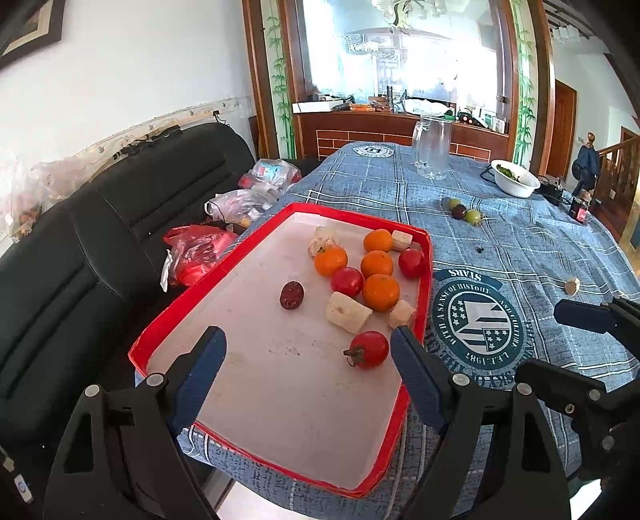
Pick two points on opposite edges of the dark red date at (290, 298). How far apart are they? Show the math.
Real size ≈ 2.9 cm
Edge pixels: (287, 310), (296, 281)
Size in the image = √((296 - 287)² + (310 - 281)²) = 30 px
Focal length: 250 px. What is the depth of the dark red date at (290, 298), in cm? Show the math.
Distance = focal length · real size / size in the image = 250 · 2.9 / 30 = 24.2 cm
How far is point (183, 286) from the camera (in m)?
0.744
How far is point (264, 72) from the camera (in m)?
1.189
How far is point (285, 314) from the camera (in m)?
0.225
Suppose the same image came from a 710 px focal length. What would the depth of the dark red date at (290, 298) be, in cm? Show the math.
Distance = focal length · real size / size in the image = 710 · 2.9 / 30 = 68.6 cm
